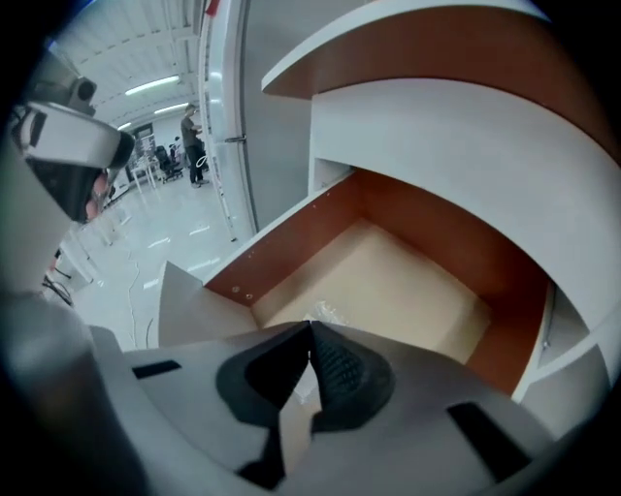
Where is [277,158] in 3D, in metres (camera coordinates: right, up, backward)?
(-0.119, 0.305, -0.439)

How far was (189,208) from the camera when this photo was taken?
1786mm

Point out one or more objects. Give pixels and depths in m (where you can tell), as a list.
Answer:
- pale floor (408, 291): 0.181 m
- small clear packet (328, 313)

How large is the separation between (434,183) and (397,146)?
37 mm

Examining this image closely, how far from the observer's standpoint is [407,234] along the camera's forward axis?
206 millimetres

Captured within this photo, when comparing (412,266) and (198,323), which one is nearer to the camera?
(198,323)

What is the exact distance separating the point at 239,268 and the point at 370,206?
22.8 centimetres

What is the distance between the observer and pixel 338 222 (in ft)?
0.805

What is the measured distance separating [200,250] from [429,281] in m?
1.749

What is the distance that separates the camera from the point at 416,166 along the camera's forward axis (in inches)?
3.17

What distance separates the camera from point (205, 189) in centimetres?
199.8

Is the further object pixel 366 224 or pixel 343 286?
pixel 366 224

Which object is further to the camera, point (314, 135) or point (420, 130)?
point (314, 135)

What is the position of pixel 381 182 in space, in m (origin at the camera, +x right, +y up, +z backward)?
(0.097, 0.094, -0.185)

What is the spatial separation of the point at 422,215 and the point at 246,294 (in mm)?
278

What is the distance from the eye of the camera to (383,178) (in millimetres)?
178

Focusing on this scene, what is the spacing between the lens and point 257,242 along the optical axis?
180mm

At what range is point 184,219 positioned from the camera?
5.467 ft
